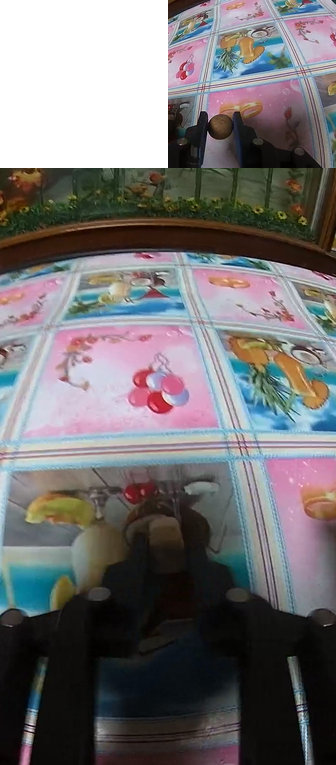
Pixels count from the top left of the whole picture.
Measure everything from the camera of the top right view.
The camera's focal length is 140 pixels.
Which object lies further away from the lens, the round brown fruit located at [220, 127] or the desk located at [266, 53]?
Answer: the desk
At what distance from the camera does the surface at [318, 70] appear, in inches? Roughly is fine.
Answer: approximately 7 in
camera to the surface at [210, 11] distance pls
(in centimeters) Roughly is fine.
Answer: approximately 34 cm
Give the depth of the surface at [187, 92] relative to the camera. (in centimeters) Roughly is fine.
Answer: approximately 19 cm
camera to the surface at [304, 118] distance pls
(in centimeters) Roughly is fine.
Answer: approximately 14 cm
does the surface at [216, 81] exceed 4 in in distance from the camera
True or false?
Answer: true
